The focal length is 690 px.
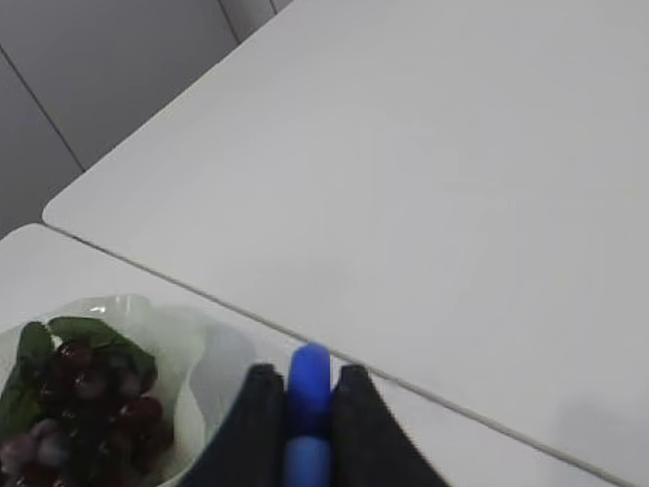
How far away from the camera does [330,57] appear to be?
771mm

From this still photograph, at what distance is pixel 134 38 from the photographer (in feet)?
3.984

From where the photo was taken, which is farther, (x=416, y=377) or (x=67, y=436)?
(x=416, y=377)

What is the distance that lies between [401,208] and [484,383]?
0.586ft

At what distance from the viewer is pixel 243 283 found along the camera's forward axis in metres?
0.531

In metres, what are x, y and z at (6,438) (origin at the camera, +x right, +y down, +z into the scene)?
(-0.171, 0.105, 0.372)

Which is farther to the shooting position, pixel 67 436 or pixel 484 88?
pixel 484 88

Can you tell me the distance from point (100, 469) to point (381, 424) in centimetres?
31.9

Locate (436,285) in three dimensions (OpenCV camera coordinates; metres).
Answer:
(0.074, 0.028, 0.460)

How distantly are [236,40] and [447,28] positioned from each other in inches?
30.13

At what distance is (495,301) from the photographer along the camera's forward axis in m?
0.435

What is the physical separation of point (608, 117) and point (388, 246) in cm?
19.6

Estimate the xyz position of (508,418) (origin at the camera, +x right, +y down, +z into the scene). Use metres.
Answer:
(0.098, 0.093, 0.372)

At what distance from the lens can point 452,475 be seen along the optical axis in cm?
35.9

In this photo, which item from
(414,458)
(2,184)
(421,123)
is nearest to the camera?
(414,458)

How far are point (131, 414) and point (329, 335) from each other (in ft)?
0.441

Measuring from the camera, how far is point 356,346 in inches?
17.51

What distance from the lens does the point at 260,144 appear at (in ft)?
2.232

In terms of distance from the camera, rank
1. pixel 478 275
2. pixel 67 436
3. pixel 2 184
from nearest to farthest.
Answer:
pixel 67 436
pixel 478 275
pixel 2 184

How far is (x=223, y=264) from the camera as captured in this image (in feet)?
1.825

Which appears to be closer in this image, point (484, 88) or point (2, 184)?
point (484, 88)

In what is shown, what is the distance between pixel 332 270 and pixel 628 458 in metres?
0.235

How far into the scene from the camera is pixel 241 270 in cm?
54.4
